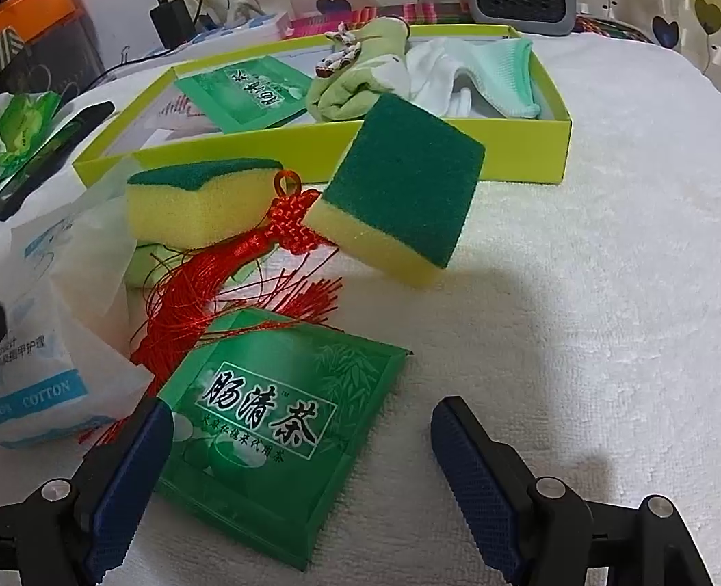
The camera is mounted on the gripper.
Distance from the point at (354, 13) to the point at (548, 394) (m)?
0.548 m
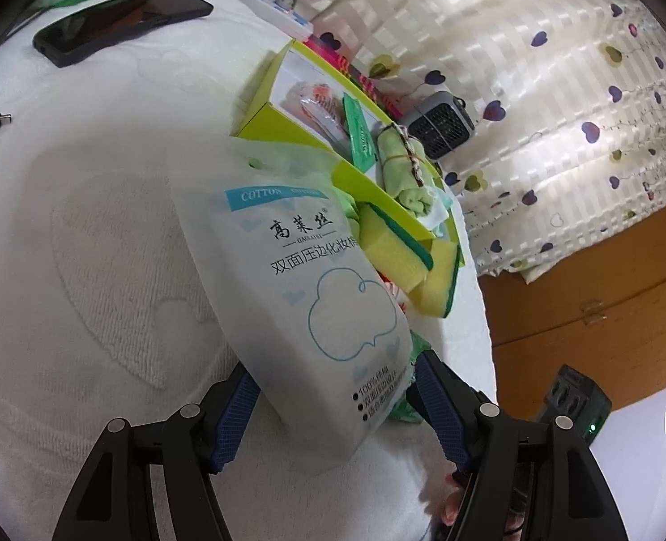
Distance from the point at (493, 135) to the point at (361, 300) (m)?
0.675 m
